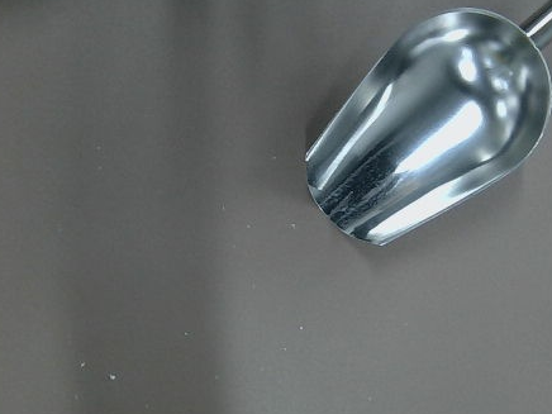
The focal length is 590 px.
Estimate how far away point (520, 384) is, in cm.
36.9
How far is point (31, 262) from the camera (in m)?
0.354
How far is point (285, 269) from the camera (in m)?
0.361
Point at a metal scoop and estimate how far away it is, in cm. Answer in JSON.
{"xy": [434, 129], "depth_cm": 34.3}
